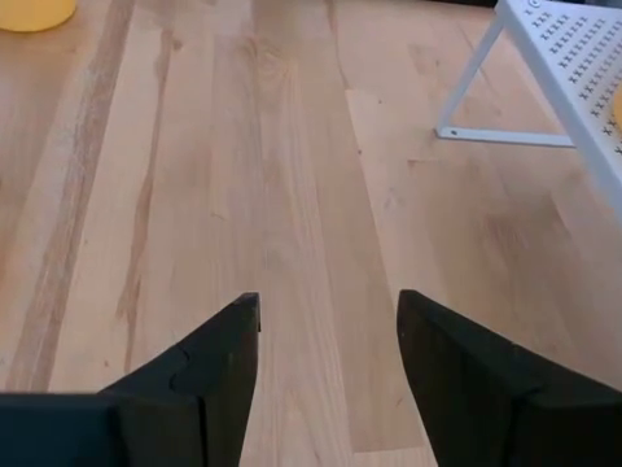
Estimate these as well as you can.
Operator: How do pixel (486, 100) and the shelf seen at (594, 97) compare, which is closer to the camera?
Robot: shelf seen at (594, 97)
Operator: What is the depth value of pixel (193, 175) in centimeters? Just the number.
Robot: 35.4
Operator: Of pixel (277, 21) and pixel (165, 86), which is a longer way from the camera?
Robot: pixel (277, 21)
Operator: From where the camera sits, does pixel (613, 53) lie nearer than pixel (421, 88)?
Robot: yes
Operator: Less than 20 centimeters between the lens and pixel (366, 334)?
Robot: no
